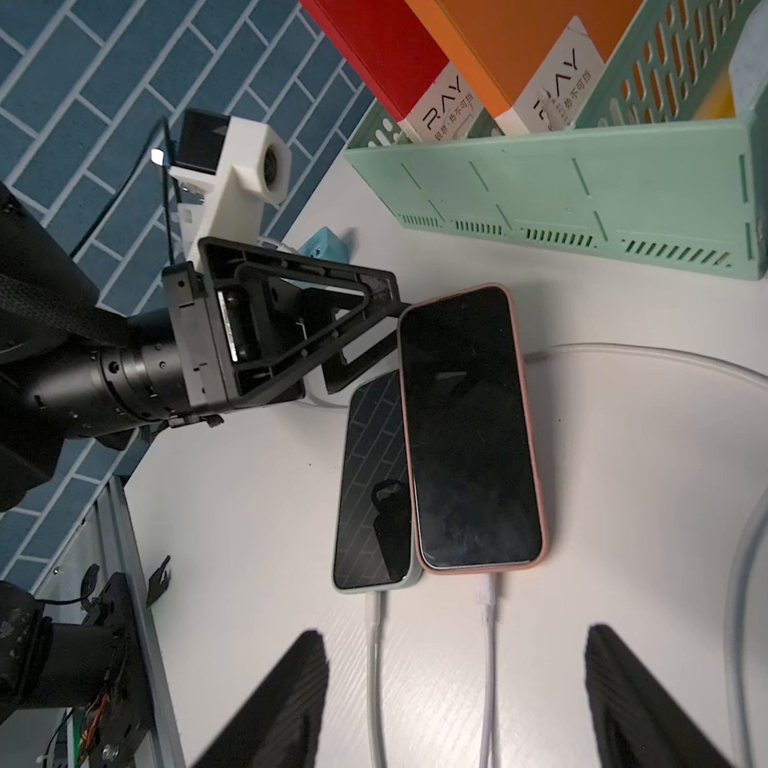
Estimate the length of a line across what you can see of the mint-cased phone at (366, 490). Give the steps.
Actual span ≈ 14.0 cm
Opposite edges: (356, 394), (378, 588)
Span in pixels = √((378 − 356)² + (588 − 394)²) = 195 px
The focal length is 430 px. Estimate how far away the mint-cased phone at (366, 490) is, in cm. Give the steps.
Depth = focal length × actual span ÷ span in pixels = 430 × 14.0 ÷ 195 = 30.9 cm
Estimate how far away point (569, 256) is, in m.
0.304
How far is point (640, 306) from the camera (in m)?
0.256
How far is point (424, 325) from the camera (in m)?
0.261
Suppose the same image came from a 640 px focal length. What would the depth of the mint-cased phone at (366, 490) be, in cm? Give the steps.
Depth = focal length × actual span ÷ span in pixels = 640 × 14.0 ÷ 195 = 45.9 cm
